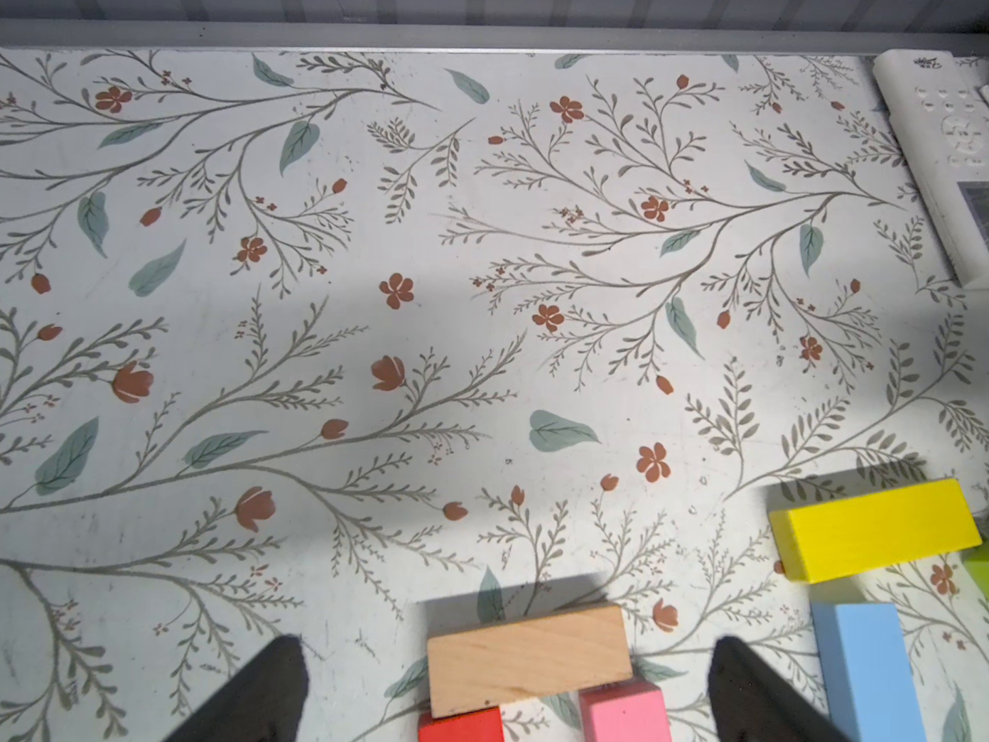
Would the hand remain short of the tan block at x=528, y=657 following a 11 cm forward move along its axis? Nope.
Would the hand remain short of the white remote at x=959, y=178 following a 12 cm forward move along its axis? Yep.
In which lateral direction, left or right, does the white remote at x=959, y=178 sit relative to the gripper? Right.
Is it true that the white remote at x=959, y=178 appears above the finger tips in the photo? Yep.
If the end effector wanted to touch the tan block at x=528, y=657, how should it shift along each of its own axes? Right: 0.9 cm / down: 7.6 cm / forward: 5.4 cm.
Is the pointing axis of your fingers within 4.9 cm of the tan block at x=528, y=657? Nope.
